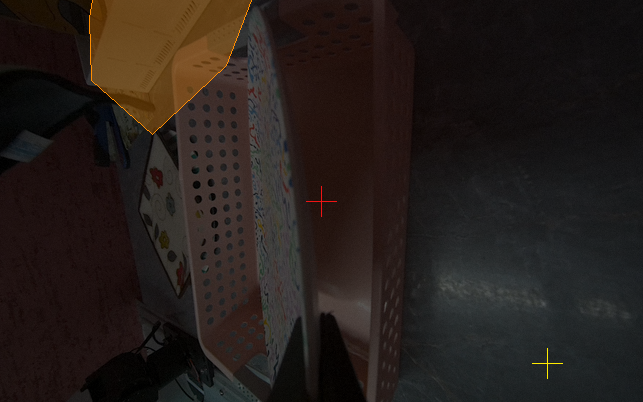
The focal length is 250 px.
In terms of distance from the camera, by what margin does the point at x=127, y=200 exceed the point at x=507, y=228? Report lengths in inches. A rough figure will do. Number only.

18

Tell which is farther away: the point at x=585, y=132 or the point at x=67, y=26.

point at x=67, y=26

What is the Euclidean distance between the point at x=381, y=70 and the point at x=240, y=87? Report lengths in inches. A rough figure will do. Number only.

8

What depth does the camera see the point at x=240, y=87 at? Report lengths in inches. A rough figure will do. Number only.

10

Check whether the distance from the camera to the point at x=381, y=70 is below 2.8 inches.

nope

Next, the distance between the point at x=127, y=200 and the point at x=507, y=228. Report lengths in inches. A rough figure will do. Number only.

30

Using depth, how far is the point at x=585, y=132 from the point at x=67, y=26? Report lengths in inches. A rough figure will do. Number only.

20

